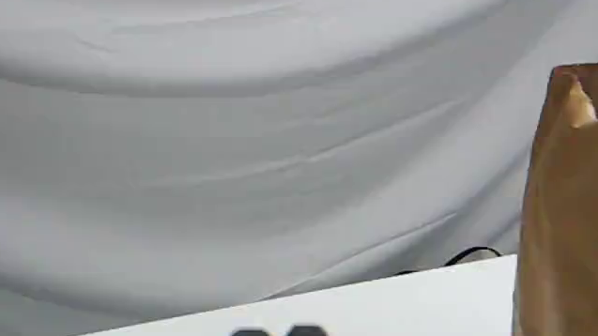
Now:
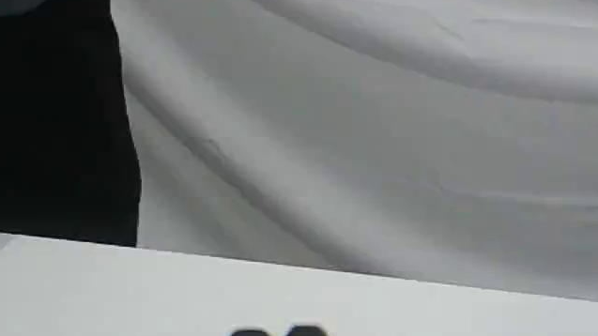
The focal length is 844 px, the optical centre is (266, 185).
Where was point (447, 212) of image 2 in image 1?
[142, 214]
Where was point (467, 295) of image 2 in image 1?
[155, 329]
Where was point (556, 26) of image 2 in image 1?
[193, 23]
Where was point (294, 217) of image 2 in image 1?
out of view
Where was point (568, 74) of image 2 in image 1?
[216, 64]
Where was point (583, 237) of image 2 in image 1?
[269, 203]
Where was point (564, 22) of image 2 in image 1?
[199, 18]
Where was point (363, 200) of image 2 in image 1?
[58, 224]
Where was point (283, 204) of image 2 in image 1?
out of view
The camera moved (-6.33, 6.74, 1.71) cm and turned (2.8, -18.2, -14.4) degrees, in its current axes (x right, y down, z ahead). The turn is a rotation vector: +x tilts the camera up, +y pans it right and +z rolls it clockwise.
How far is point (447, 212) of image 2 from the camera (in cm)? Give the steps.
Same point in image 1: (142, 214)
Lens distortion: small
With the camera's turn undone = (142, 214) rotated by (-2.8, 18.2, 14.4) degrees = (401, 257)
Disparity in x = 401 - 447 = -46 px
Pixels from centre = 401 - 266 = 135 px
Depth = (focal length · move right - pixels from centre · move ahead) / disparity = (844 · (-6.33) - 135 · 1.71) / (-46) = (-5342.52 - 230.85) / (-46) = -5573.37 / (-46) = 121.2 cm
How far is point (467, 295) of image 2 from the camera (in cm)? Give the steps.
Same point in image 1: (155, 329)
Lens distortion: small
With the camera's turn undone = (155, 329) rotated by (-2.8, 18.2, 14.4) degrees = (385, 373)
Disparity in x = 385 - 467 = -82 px
Pixels from centre = 385 - 266 = 119 px
Depth = (focal length · move right - pixels from centre · move ahead) / disparity = (844 · (-6.33) - 119 · 1.71) / (-82) = (-5342.52 - 203.49) / (-82) = -5546.01 / (-82) = 67.6 cm
